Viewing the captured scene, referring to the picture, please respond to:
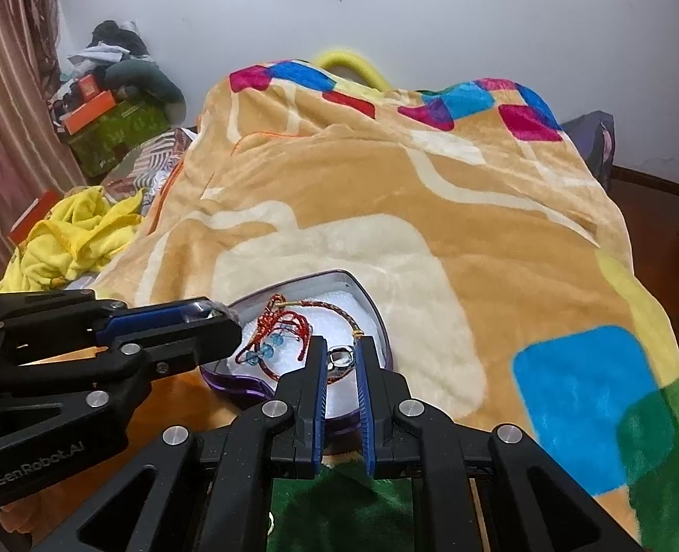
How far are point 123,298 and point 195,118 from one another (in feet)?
5.393

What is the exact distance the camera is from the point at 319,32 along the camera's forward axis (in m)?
1.046

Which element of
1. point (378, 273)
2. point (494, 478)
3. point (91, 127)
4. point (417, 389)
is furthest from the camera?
point (91, 127)

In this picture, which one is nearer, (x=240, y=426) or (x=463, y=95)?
(x=240, y=426)

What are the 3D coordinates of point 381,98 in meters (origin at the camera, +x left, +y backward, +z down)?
(-0.093, -0.616, -0.385)

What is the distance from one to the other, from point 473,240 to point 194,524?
0.229 meters

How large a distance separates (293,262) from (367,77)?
122.3cm

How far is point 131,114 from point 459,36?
1.552 m

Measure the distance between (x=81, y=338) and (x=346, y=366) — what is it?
0.128m

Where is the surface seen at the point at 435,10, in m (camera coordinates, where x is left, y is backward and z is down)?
(-0.377, -0.872, -1.024)

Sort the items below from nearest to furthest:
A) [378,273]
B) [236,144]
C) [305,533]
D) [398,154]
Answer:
[305,533], [378,273], [398,154], [236,144]

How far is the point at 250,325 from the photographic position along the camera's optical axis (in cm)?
17.3

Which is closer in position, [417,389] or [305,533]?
[305,533]

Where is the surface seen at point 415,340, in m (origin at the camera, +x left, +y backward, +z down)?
(-0.043, -0.176, 0.037)

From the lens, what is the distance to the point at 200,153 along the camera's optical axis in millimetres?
512

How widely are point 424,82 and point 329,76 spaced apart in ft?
2.450

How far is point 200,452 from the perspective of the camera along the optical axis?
6.5 cm

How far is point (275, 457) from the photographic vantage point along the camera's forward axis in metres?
0.065

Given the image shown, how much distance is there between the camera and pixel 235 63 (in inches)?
47.32

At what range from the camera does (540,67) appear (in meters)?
0.910

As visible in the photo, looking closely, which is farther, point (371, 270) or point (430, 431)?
point (371, 270)

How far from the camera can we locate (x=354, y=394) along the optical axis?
128 mm

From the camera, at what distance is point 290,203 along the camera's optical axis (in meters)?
0.266
